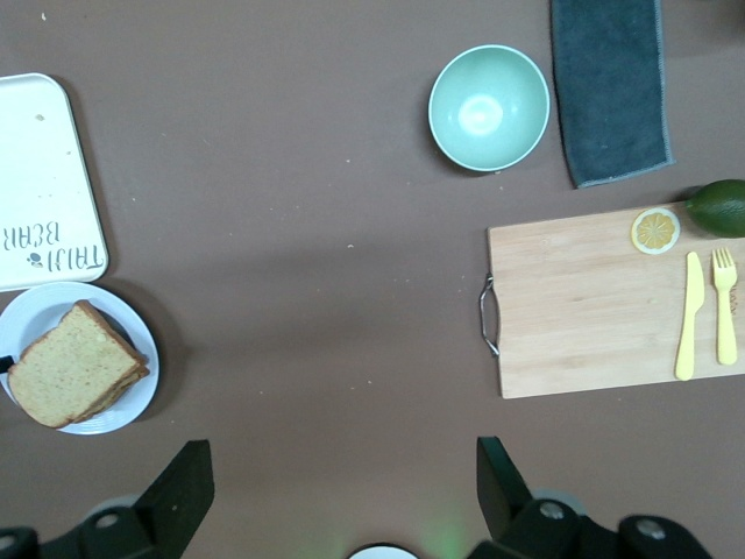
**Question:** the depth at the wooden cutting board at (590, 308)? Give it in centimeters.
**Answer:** 58.5 cm

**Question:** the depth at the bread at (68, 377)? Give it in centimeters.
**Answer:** 57.8 cm

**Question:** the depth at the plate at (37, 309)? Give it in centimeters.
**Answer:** 60.9 cm

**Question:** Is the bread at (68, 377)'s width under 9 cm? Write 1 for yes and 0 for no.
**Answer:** 0

